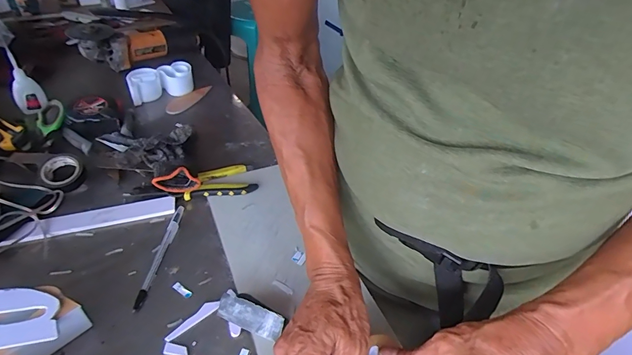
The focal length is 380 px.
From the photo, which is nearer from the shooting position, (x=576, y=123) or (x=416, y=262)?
(x=576, y=123)

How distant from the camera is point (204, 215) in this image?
520mm

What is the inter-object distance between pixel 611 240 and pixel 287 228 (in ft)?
1.10

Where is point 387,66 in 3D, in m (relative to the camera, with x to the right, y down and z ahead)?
(0.056, -0.088, 0.297)

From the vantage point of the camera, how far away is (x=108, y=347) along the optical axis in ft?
1.24

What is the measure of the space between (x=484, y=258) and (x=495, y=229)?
0.107ft

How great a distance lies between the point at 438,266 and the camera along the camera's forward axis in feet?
1.17

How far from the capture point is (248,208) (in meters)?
0.53

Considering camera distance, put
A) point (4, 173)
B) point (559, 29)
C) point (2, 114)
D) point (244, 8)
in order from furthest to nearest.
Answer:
point (244, 8) → point (2, 114) → point (4, 173) → point (559, 29)

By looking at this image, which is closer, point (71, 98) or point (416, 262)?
point (416, 262)

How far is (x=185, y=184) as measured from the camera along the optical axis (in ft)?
1.70

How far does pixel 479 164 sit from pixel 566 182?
0.06 m

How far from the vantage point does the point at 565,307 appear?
280 millimetres

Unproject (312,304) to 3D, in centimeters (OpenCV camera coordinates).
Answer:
(-0.3, 11.0, 32.6)

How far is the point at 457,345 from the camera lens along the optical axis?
0.29m

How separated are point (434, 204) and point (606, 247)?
137mm

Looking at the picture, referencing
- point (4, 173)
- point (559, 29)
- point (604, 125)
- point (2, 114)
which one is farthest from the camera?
point (2, 114)

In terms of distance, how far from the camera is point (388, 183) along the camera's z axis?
0.32 metres

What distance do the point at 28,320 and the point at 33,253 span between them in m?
0.13

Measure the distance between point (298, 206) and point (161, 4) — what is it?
1.06 m

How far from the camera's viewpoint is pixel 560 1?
179mm

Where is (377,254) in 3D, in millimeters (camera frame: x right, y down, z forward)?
(65, 83, 408)

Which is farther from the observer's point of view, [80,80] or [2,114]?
[80,80]
